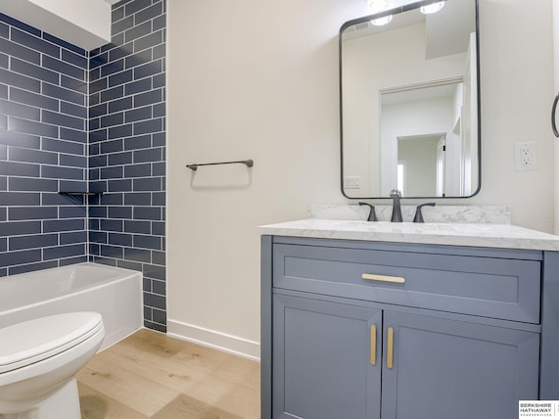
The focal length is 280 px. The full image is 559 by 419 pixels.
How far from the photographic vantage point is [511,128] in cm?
121

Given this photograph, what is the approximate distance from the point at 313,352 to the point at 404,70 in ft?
4.39

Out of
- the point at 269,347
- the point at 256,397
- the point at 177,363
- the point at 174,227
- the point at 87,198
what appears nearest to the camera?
the point at 269,347

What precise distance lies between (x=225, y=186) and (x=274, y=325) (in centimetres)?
102

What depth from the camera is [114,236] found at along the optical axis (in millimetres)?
2307

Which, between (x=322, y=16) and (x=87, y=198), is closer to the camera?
(x=322, y=16)

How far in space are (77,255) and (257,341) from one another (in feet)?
5.90

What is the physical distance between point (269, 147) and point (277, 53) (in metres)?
0.56

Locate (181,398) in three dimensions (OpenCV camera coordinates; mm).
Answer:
(-494, 955, 1401)

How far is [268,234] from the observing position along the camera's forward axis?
1.10 meters

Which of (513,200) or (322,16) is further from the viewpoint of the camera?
(322,16)

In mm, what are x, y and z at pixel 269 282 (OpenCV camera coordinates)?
(-39, 288, 1103)

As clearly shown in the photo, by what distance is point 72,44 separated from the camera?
233 centimetres

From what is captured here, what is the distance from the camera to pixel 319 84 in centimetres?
156

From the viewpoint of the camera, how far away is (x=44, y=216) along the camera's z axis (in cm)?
218

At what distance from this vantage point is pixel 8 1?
5.81 feet

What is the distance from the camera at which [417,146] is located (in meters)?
1.35

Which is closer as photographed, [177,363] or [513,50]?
[513,50]

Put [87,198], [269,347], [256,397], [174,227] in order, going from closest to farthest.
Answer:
[269,347], [256,397], [174,227], [87,198]

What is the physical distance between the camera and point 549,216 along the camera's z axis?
3.82 feet

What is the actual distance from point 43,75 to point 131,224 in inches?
52.2

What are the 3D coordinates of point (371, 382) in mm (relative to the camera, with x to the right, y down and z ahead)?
(305, 574, 930)

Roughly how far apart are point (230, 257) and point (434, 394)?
1.28 m
